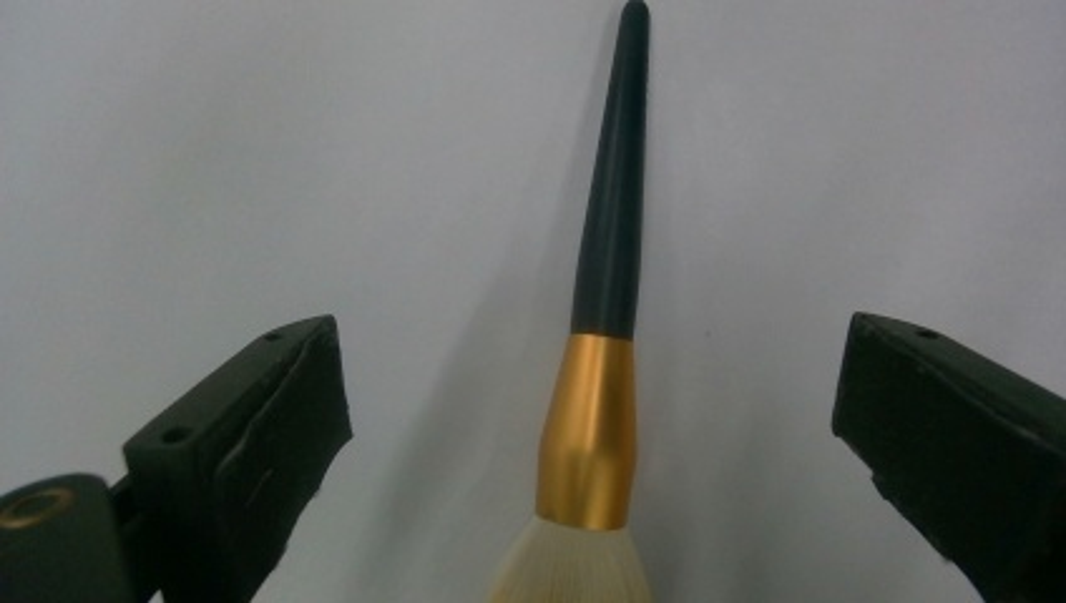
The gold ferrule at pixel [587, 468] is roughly 2.2 centimetres across.
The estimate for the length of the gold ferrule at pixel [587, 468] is 4.5 centimetres.
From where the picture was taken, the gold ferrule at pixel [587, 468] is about 12.8 centimetres away.
